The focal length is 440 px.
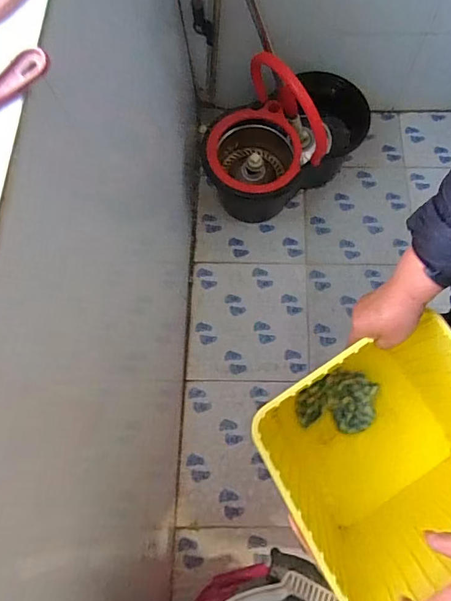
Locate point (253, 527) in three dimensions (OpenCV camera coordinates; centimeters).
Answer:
(6.6, 49.2, 106.7)

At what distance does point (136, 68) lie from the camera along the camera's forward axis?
114.8 cm

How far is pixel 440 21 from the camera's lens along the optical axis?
107.0 cm

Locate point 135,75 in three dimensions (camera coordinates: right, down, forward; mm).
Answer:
(-248, -620, 1165)

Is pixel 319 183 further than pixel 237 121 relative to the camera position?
Yes

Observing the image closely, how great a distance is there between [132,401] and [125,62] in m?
0.87

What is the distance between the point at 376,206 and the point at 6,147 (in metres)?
1.14

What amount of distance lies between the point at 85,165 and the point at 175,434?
2.349 ft

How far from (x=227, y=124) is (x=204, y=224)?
0.951ft

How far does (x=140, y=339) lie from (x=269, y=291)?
35.6cm

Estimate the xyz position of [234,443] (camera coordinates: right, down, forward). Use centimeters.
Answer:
(2.6, 32.7, 111.1)

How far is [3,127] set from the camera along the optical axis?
33.0 cm

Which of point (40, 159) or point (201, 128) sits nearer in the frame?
point (40, 159)

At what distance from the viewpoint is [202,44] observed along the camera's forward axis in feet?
3.58

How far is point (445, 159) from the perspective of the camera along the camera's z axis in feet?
4.30

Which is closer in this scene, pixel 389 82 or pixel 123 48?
pixel 123 48

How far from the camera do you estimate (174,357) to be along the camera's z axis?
3.864 ft

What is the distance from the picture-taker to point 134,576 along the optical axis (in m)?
1.03

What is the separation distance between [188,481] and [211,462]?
0.212 ft

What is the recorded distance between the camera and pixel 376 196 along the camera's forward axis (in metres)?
1.29

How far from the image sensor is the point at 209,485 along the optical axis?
1089mm
